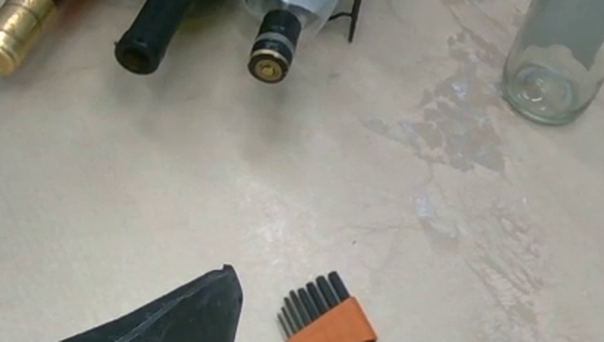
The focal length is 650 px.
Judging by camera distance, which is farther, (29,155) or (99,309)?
(29,155)

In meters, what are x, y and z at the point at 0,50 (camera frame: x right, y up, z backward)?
(-0.193, 0.081, -0.469)

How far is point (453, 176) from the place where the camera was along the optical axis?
1.614ft

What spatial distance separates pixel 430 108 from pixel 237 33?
0.18 metres

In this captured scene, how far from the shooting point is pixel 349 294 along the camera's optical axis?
16.57 inches

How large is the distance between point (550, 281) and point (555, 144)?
0.13 meters

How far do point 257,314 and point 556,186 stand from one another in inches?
9.84

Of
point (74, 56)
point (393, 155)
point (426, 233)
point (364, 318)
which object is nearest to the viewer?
point (364, 318)

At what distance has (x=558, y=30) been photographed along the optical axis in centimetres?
46.8

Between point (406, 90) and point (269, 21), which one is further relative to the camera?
point (406, 90)

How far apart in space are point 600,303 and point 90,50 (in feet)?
1.40

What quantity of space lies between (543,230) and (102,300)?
0.978 ft

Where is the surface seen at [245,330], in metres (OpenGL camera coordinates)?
(-0.031, -0.094, -0.410)

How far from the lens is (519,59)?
1.701 ft

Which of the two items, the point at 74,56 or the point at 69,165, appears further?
the point at 74,56

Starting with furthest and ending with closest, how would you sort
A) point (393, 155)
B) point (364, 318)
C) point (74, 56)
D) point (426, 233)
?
point (74, 56)
point (393, 155)
point (426, 233)
point (364, 318)

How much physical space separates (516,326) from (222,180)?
0.22 m

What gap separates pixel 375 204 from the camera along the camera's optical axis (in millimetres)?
470

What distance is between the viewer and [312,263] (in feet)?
1.44

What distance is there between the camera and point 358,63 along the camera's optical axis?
1.834 ft

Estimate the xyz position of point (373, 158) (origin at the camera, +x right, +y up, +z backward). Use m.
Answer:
(0.056, 0.010, -0.496)

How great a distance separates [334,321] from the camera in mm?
405

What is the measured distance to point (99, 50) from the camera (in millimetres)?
541
